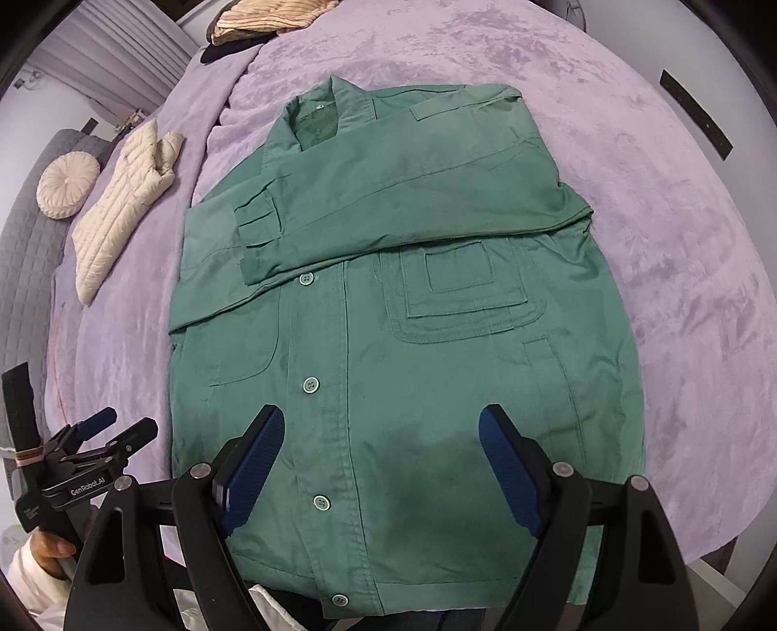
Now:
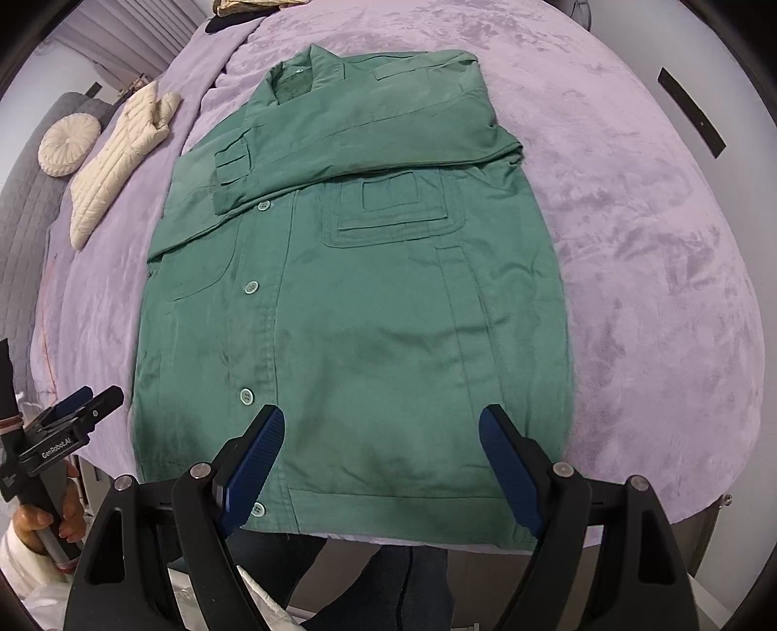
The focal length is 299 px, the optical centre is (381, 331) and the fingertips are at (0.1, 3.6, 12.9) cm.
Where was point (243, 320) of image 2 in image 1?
[307, 424]
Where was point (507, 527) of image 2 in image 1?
[583, 588]
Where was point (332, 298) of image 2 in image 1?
[413, 405]
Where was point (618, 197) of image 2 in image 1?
[680, 264]
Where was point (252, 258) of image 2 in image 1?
[304, 346]
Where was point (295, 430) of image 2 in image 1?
[384, 537]
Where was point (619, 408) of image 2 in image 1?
[678, 476]
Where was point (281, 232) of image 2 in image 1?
[336, 316]
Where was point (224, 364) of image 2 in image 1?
[289, 468]
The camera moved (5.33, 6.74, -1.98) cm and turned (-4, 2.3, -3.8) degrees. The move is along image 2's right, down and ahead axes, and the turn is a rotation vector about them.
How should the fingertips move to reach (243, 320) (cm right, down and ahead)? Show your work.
In image 1: (307, 424)
Lens distortion: too large to triangulate
Estimated depth ≈ 26.4 cm
Right of the camera ≈ -13.2 cm
Down from the camera ≈ -1.1 cm
From the fingertips = (right, down, depth) - fingertips = (-13.2, -1.1, 26.4) - (0.1, 3.6, 12.9) = (-13.3, -4.7, 13.5) cm
Would closing now pinch that exact spot? no
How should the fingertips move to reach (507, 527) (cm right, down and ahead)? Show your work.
In image 1: (583, 588)
Lens distortion: too large to triangulate
Estimated depth ≈ 16.7 cm
Right of the camera ≈ 9.1 cm
Down from the camera ≈ 14.2 cm
From the fingertips = (right, down, depth) - fingertips = (9.1, 14.2, 16.7) - (0.1, 3.6, 12.9) = (9.0, 10.6, 3.8) cm
Would closing now pinch that exact spot? no
